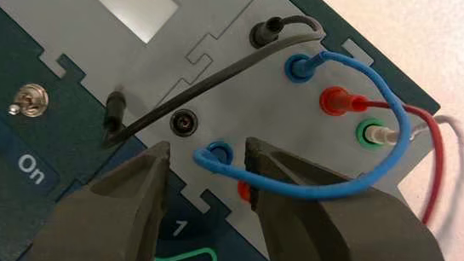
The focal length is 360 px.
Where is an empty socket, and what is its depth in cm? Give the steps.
Position in the image: (184, 122)
Opposite edges: (170, 123), (197, 123)
Apparent span = 197 - 170 = 27 px
Actual span ≈ 1.3 cm
Distance = focal length * actual span / apparent span = 360 * 1.3 / 27 = 17.3 cm
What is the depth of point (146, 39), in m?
0.181
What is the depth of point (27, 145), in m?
0.187
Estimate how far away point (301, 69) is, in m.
0.169
